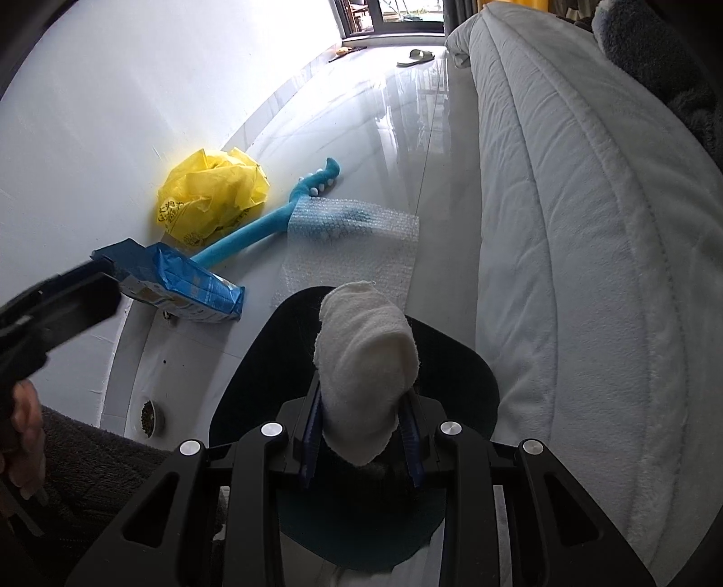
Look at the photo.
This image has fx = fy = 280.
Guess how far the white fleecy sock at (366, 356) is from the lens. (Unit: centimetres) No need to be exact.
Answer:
Looks like 9 centimetres.
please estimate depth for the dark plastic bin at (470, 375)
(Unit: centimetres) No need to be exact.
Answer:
About 20 centimetres.
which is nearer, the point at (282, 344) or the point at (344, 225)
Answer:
Should be the point at (282, 344).
